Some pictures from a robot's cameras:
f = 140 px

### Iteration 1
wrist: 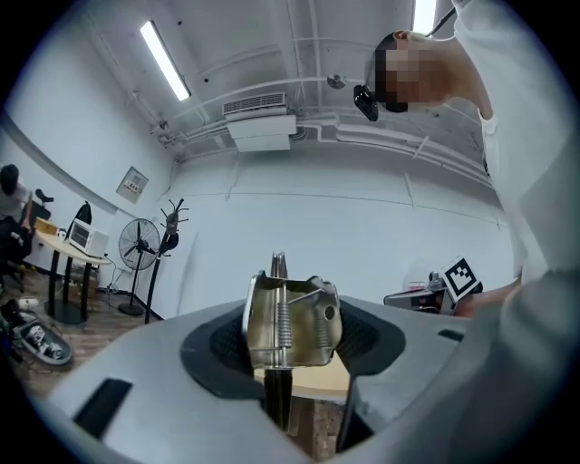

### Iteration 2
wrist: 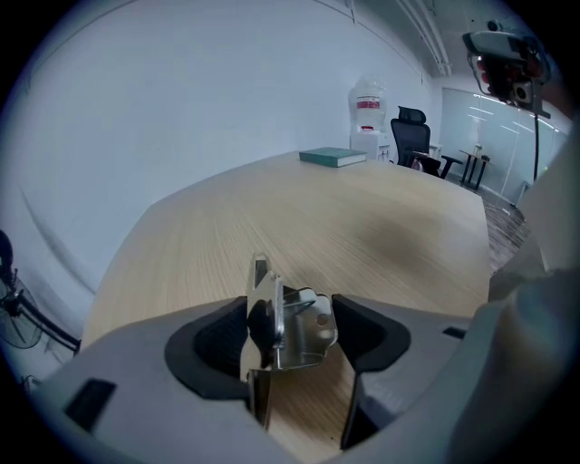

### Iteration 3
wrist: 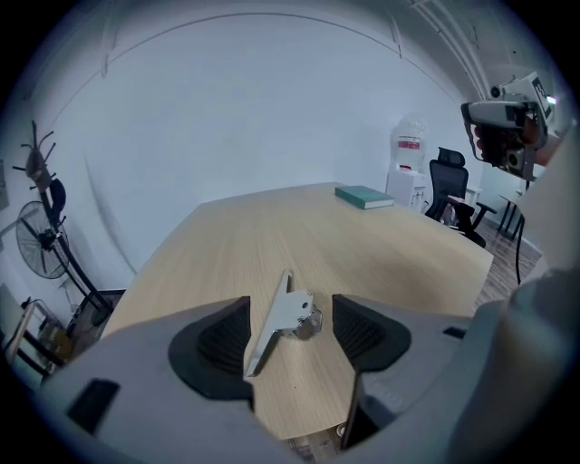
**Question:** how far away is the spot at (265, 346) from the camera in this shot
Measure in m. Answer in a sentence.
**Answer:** The picture puts the spot at (265, 346) at a depth of 0.14 metres.

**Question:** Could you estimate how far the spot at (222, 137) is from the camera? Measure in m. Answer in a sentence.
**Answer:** From the viewpoint of this photo, the spot at (222, 137) is 0.70 metres away.

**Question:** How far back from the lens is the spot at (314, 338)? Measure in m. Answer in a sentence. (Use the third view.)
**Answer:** The camera sees the spot at (314, 338) at a depth of 0.15 metres.

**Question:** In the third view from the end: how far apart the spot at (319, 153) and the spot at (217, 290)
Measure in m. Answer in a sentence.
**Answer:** The spot at (319, 153) and the spot at (217, 290) are 2.46 metres apart.

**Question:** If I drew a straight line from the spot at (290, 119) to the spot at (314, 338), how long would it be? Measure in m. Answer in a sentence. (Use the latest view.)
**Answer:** As the crow flies, the spot at (290, 119) to the spot at (314, 338) is 1.05 metres.

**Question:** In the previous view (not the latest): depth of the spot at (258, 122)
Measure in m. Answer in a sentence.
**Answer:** The estimated depth of the spot at (258, 122) from the camera is 0.69 metres.

